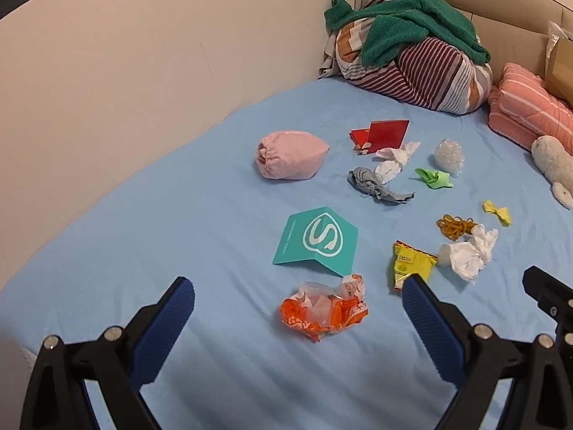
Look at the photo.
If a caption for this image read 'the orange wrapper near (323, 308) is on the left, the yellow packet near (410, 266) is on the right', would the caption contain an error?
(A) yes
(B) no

B

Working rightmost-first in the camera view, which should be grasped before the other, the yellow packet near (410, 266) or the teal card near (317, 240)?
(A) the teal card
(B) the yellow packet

B

